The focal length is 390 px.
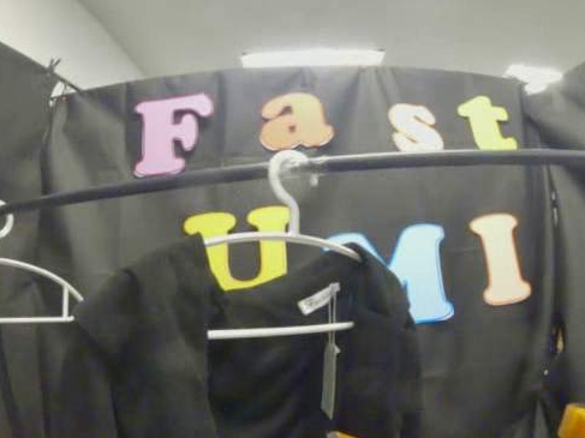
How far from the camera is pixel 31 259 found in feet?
3.407

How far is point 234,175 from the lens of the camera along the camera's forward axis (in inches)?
15.92

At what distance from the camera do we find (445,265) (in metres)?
1.047

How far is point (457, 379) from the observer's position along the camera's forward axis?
938 millimetres

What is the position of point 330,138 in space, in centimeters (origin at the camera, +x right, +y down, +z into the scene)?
(13.2, -29.9, 123.3)

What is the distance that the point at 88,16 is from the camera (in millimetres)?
2080

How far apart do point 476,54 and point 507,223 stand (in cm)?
267.0

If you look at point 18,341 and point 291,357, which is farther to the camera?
point 18,341

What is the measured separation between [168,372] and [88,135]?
4.242 feet

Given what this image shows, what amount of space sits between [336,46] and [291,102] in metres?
2.122

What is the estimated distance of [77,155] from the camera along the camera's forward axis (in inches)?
48.40

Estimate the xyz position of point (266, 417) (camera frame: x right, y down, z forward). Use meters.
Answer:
(-0.020, 0.235, 0.353)

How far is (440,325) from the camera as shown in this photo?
99.5 cm

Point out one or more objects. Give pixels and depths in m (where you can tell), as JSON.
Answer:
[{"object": "black garment", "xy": [236, 415], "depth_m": 0.340}, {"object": "black rail", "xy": [416, 162], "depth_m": 0.379}, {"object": "white hanger", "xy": [291, 237]}]

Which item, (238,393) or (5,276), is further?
(5,276)

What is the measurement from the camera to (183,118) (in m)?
1.292

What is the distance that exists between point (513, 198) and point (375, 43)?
7.984 feet

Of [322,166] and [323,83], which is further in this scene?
[323,83]
